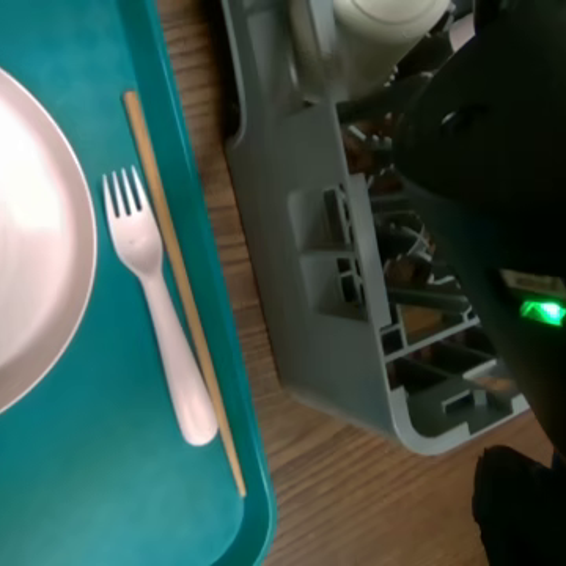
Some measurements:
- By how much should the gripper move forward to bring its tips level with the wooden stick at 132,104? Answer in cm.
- 20.7 cm
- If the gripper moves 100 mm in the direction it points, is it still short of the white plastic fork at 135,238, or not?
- yes
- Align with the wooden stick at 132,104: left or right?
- left
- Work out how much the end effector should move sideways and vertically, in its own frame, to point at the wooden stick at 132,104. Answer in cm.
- 5.2 cm left and 3.9 cm up
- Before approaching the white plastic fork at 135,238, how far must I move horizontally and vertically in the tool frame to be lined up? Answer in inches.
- 2.0 in left and 1.0 in down
